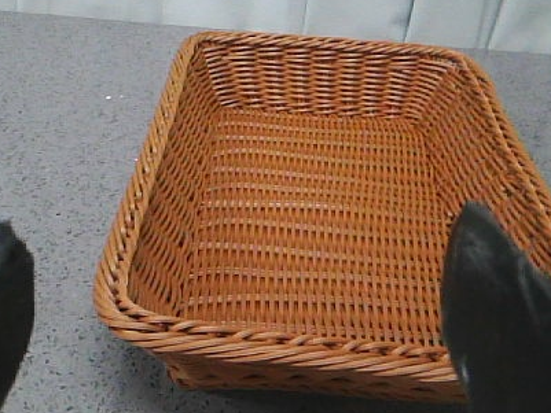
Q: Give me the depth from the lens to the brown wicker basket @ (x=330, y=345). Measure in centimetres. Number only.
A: 29.6
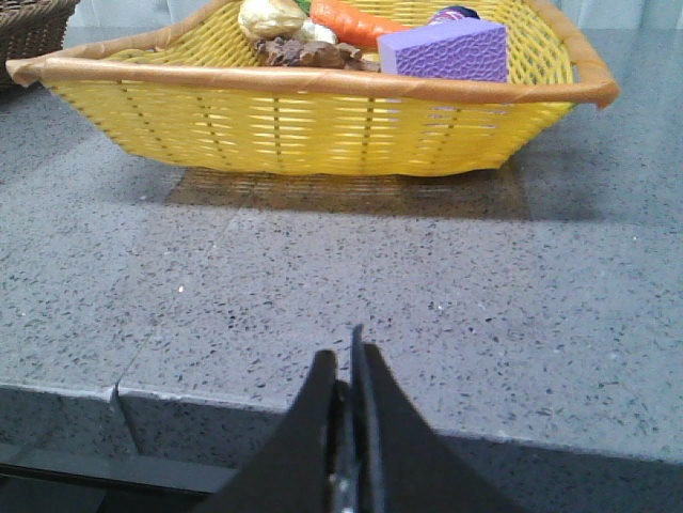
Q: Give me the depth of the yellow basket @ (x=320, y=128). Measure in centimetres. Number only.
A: 26.2
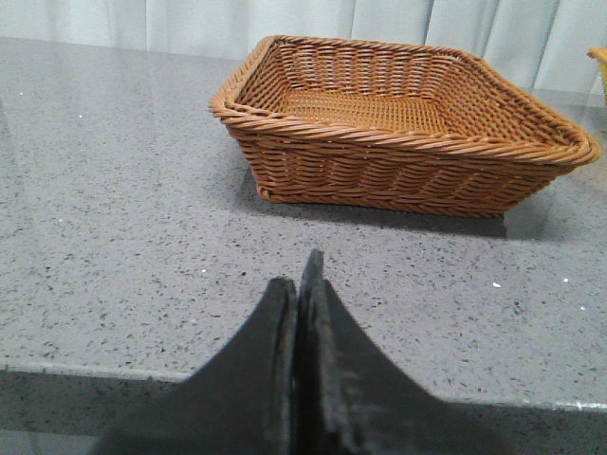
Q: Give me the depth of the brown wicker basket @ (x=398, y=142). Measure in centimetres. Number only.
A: 26.1
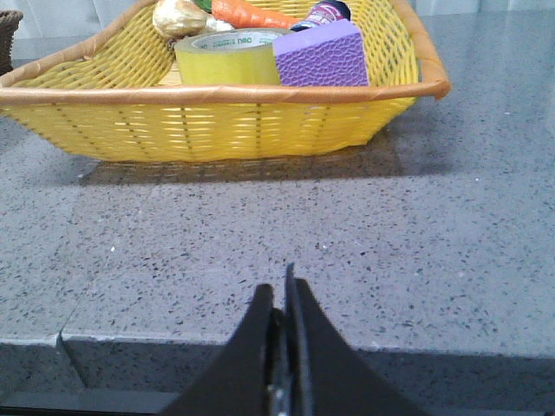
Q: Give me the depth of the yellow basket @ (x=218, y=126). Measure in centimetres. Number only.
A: 27.6
